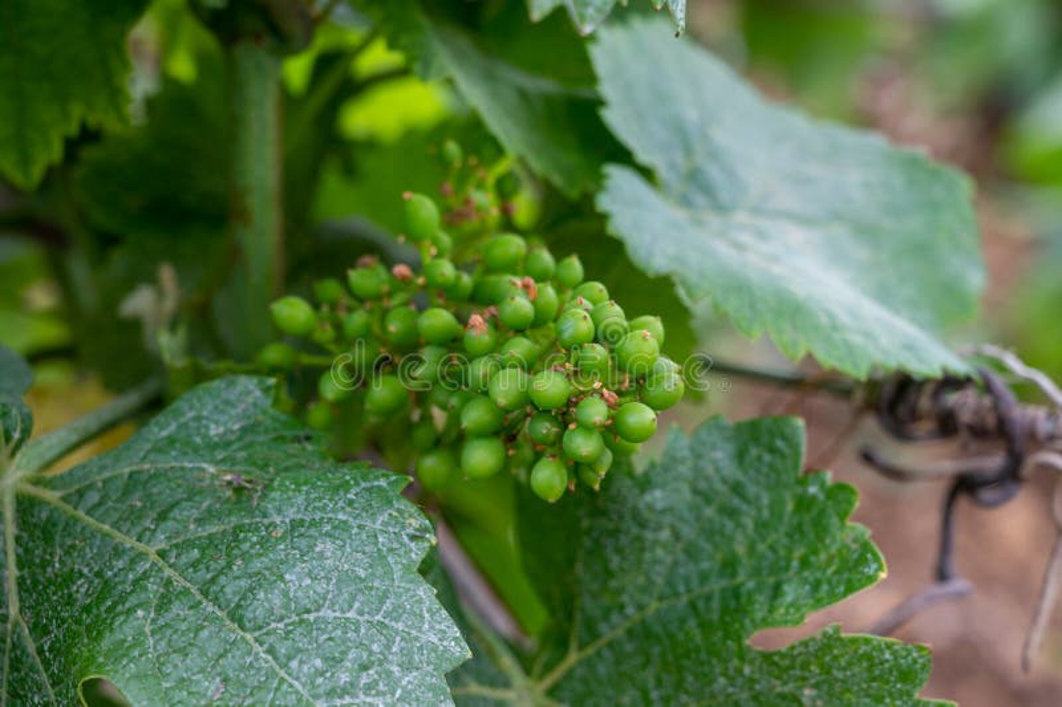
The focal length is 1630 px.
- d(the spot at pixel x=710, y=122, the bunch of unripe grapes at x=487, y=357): 0.142 m
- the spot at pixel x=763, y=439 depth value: 0.318 m
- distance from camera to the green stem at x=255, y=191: 0.340 m
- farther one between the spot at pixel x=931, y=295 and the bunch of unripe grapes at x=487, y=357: The spot at pixel x=931, y=295
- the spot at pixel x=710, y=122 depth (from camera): 0.391 m
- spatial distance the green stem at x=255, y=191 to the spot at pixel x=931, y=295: 0.153 m
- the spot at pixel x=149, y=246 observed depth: 0.391 m
